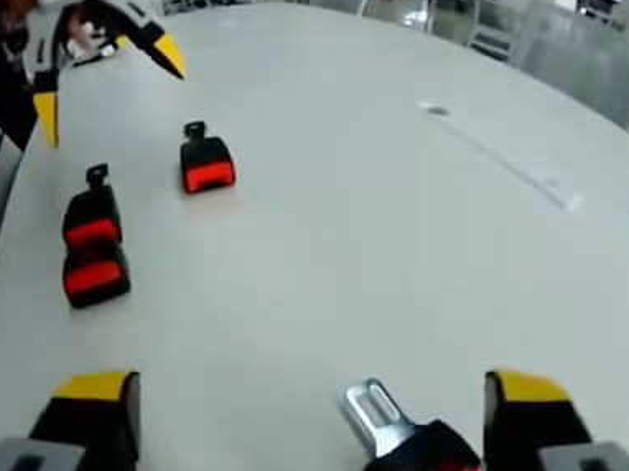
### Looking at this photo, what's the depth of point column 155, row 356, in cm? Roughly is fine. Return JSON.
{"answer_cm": 19}

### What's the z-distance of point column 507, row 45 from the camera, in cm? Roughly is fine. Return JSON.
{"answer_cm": 239}

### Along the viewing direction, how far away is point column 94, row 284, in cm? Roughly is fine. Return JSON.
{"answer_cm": 20}

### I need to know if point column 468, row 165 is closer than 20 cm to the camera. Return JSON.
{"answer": false}

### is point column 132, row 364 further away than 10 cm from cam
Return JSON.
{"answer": true}

